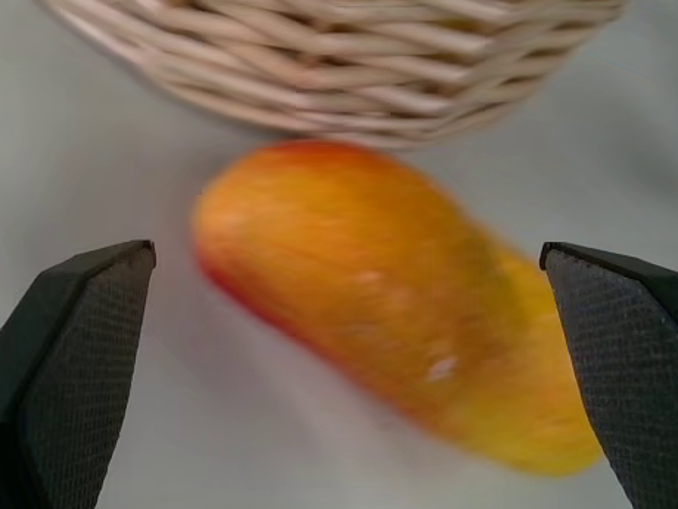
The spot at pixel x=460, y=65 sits 13.8 cm from the camera.
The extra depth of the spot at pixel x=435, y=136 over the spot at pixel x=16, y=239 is 4.6 cm.
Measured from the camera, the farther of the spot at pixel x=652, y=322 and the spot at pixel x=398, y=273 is the spot at pixel x=398, y=273.
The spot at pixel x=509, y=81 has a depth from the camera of 15.8 cm.
